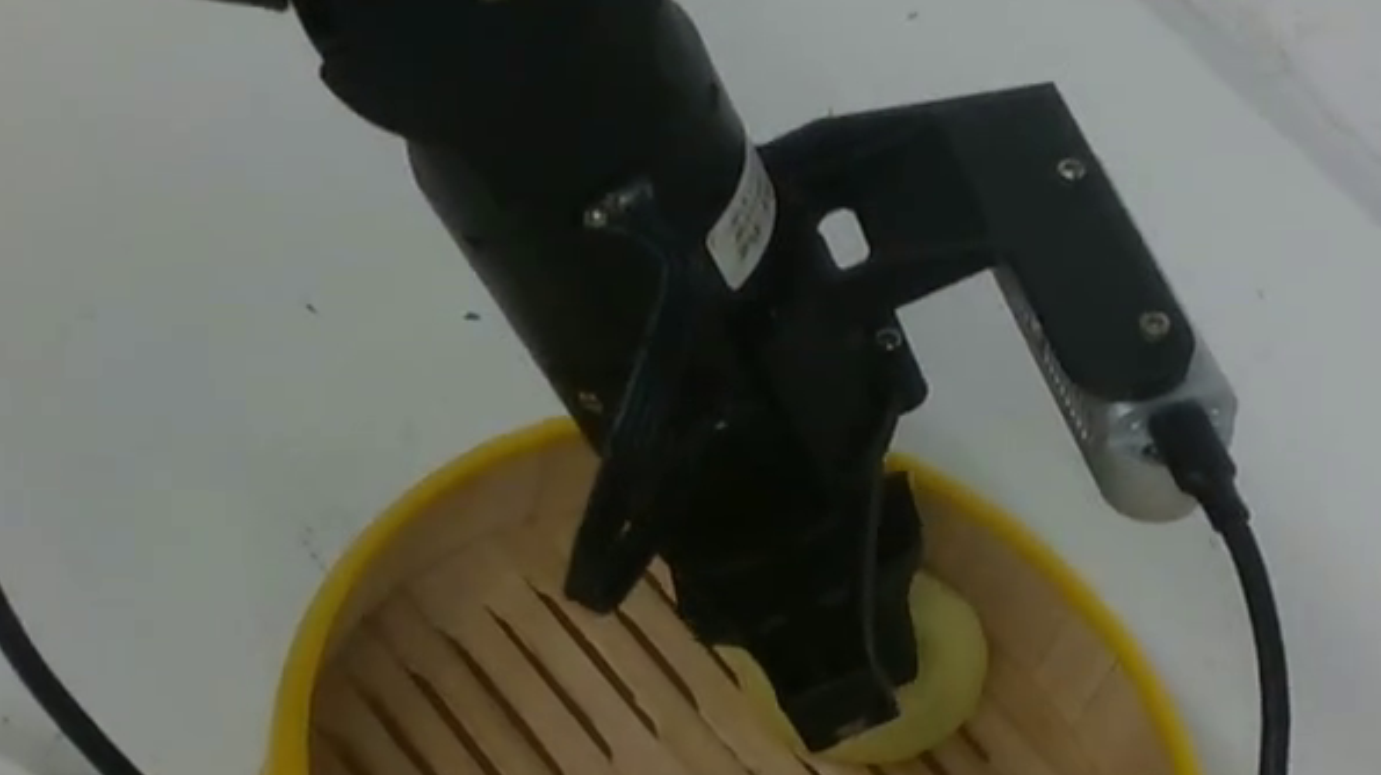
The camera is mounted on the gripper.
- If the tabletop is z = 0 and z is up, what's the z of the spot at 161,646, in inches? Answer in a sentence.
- It's 0.0 in up.
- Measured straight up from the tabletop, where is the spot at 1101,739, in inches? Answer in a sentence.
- Its height is 1.6 in.
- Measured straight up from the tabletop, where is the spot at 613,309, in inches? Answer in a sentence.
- Its height is 8.3 in.
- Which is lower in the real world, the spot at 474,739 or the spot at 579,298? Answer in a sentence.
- It's the spot at 474,739.
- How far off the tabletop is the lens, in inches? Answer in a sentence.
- The camera is at 18.0 in.
